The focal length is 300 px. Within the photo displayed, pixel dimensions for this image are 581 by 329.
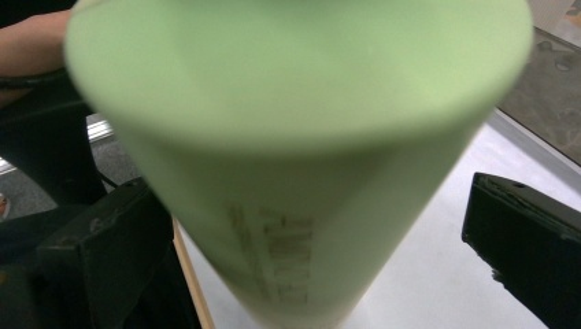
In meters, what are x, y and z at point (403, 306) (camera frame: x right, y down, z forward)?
(0.072, 0.089, 0.186)

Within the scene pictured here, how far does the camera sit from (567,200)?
224mm

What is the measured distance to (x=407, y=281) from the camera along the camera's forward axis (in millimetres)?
195

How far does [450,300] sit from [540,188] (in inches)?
4.91

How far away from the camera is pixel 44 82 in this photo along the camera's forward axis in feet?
1.003

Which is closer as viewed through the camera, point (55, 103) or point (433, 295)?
point (433, 295)

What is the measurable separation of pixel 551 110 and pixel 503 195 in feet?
0.756

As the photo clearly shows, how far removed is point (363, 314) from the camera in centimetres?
18.5

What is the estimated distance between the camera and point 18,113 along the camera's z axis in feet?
1.003

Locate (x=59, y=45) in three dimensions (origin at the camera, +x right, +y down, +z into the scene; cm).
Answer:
(-22.4, -11.6, 28.7)

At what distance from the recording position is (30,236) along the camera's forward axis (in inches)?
11.69

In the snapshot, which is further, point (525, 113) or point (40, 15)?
point (40, 15)

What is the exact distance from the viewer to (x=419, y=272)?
198 millimetres

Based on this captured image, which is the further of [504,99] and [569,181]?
[504,99]

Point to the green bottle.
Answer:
(295,170)

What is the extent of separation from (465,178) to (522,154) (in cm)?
6.1

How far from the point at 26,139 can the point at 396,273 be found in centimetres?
39.6

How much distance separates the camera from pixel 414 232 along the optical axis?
21.5cm
